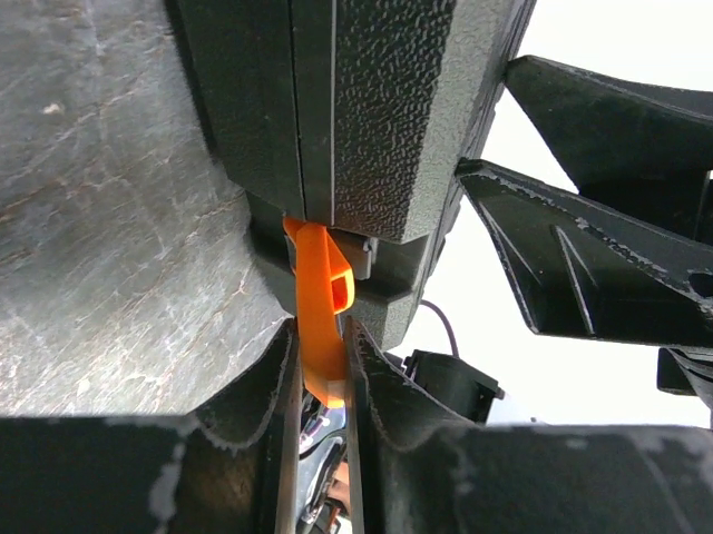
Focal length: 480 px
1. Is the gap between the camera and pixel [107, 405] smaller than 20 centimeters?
yes
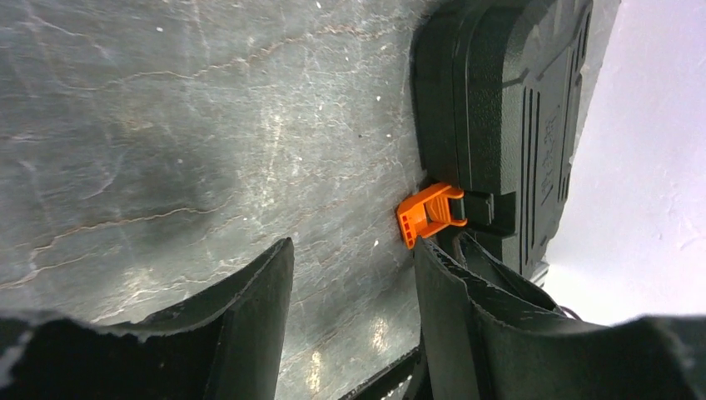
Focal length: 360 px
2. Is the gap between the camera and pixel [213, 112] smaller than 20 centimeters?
yes
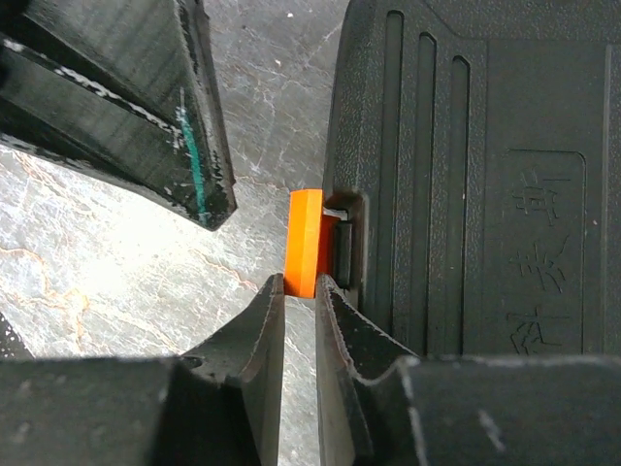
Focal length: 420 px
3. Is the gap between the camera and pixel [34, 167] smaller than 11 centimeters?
no
